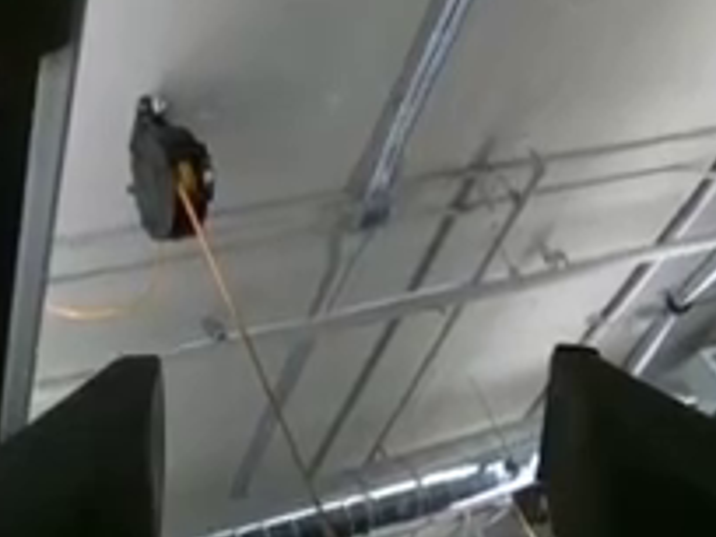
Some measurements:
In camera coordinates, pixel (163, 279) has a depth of 297.3 centimeters.
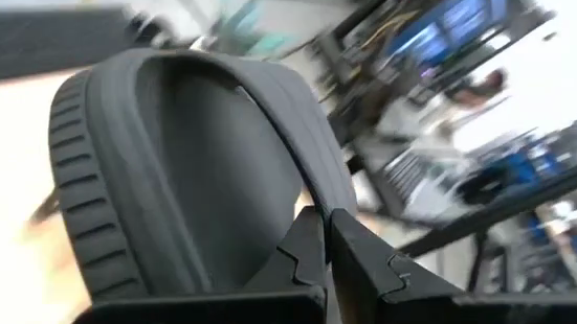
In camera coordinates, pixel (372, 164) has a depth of 113.5 centimeters.
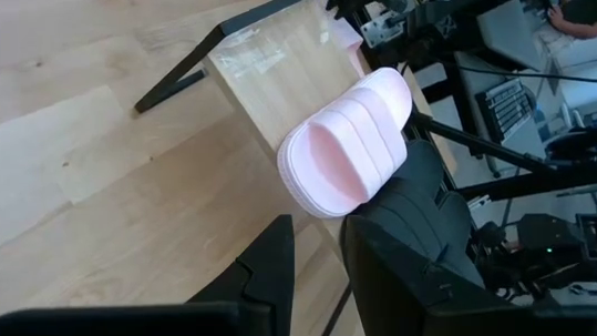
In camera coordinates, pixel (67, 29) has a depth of 36.4 centimeters.
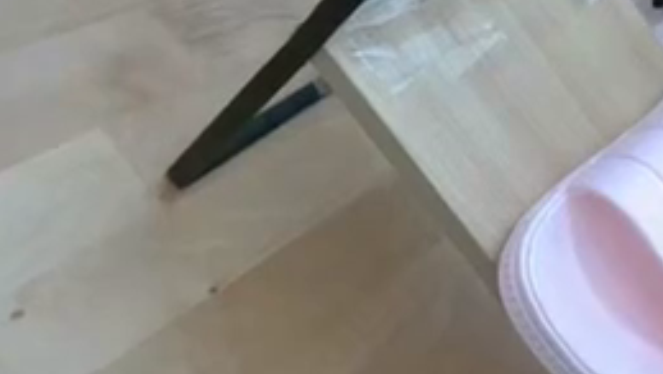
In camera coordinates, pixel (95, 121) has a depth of 43.2 centimeters.
